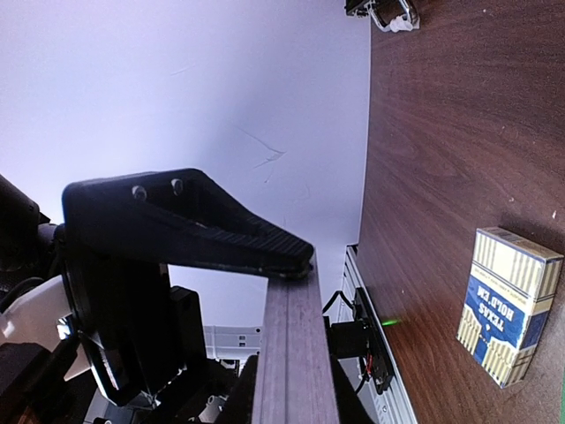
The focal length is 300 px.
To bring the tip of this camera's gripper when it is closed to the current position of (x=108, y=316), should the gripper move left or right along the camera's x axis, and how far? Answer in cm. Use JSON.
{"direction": "left", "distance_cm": 7.2}

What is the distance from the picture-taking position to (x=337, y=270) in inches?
25.74

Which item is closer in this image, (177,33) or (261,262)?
(261,262)

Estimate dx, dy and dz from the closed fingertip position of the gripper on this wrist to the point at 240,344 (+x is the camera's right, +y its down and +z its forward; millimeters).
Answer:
(-69, 141, 309)

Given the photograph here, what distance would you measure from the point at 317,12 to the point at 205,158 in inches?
12.91

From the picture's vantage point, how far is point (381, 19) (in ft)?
1.064

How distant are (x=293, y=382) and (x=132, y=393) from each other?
11.6 cm

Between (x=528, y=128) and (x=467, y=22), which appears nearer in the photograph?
(x=528, y=128)

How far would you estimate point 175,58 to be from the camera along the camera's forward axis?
451 millimetres

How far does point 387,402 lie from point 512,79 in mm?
431

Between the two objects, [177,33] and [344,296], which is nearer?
[177,33]

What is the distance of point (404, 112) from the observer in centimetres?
32.6

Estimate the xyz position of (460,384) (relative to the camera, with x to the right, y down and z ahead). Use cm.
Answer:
(15.5, 15.6, 20.5)

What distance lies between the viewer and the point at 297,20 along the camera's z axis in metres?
0.432

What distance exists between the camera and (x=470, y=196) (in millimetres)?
211

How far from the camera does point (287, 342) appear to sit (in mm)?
75

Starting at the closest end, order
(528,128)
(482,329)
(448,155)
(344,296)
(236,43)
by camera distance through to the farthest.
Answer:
(528,128), (482,329), (448,155), (236,43), (344,296)

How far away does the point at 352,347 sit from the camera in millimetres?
437

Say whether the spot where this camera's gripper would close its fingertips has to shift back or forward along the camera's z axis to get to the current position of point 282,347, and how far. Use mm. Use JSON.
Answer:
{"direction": "back", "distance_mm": 19}

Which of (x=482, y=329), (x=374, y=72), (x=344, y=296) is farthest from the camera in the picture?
(x=344, y=296)

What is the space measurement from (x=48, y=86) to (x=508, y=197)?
28.82 inches

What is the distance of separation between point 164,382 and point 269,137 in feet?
1.473

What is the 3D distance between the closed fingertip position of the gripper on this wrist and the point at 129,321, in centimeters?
7.2

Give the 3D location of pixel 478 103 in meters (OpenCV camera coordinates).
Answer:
(0.147, -0.082, 0.189)

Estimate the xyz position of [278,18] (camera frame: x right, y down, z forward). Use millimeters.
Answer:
(-14, -319, 430)

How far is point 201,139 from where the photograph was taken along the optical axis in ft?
1.706

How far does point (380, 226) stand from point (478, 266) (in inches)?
10.27
